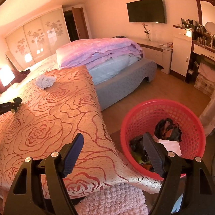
1. Which one is less deep in the scene, the tissue @ <45, 81> or the red basket @ <195, 126>?
red basket
2. what depth is the surface at <121, 56> at
Use inches. Just the number.
36
3. I want the one farther from the camera, the surface at <49, 160> or the surface at <127, 107>.
surface at <127, 107>
4. What depth does the camera see the surface at <164, 75> at in inches? Just the number.
51
5. Which is closer to where the photo was taken from, the surface at <93, 163> or the surface at <136, 93>?
surface at <93, 163>
6. Give an estimate of the distance between the surface at <136, 93> and the red basket @ <195, 126>. Use inches. Just the number.
38
